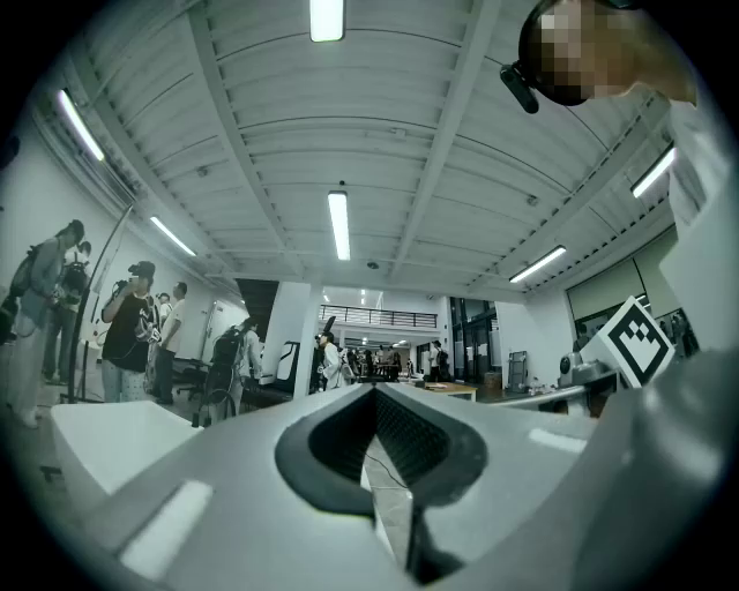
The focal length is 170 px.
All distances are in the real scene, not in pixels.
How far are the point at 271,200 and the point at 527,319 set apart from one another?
5950mm

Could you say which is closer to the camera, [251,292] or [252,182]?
[252,182]

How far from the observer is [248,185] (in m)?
1.423

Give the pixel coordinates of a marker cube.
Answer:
(634, 341)

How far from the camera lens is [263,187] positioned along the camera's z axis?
5.433 ft

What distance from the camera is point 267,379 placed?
295.6 centimetres

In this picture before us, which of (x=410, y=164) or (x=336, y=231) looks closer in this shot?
(x=410, y=164)

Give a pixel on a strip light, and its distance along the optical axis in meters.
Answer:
[338,225], 1.862 meters

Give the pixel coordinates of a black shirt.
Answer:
[124,336]

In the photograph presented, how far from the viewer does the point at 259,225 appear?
7.458 feet

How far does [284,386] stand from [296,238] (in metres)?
2.761

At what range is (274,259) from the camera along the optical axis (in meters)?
3.158

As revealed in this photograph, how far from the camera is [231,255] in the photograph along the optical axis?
3.043 meters

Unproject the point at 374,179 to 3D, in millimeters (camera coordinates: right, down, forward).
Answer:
(40, -1209, 1597)

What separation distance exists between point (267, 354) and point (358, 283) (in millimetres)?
2318

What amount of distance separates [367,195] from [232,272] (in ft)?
11.393

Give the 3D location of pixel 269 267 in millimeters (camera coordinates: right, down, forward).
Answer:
(-2165, -629, 3399)

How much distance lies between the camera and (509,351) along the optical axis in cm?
405.8

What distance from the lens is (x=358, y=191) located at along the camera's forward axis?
1745 millimetres

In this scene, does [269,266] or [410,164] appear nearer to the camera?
[410,164]
